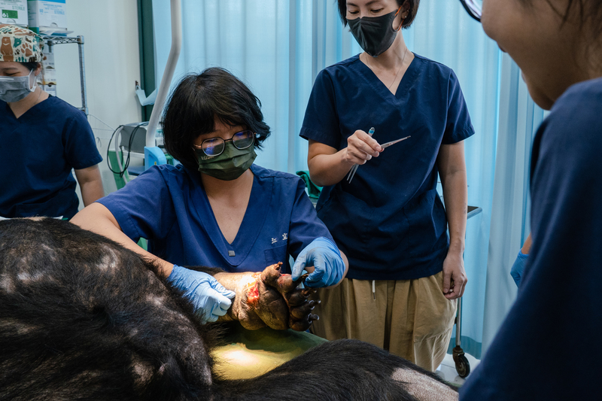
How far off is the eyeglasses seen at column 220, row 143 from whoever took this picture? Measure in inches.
I'd estimate 64.5 in.
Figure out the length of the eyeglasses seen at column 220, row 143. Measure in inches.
Estimated 5.5 in.
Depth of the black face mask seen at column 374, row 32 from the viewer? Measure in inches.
I'd estimate 70.2 in.
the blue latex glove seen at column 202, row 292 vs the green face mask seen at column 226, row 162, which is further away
The green face mask.
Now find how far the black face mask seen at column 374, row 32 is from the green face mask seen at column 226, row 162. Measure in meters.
It's about 0.506 m.
